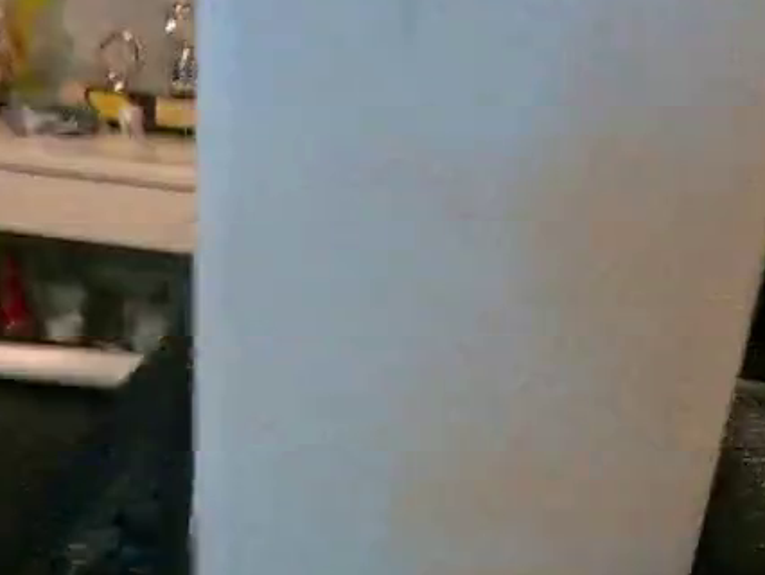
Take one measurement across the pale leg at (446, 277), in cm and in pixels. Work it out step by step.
Actual span ≈ 4.5 cm
Endpoints: (196, 275), (760, 280)
Span in the image = √((760 − 196)² + (280 − 275)²) = 564 px
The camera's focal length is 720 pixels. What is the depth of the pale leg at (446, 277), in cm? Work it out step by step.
Distance = focal length × actual span ÷ span in the image = 720 × 4.5 ÷ 564 = 5.7 cm
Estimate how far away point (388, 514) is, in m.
0.061
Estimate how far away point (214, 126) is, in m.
0.054
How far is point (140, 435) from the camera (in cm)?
7.1
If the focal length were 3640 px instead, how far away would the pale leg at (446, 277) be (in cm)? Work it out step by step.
Distance = focal length × actual span ÷ span in the image = 3640 × 4.5 ÷ 564 = 29.0 cm
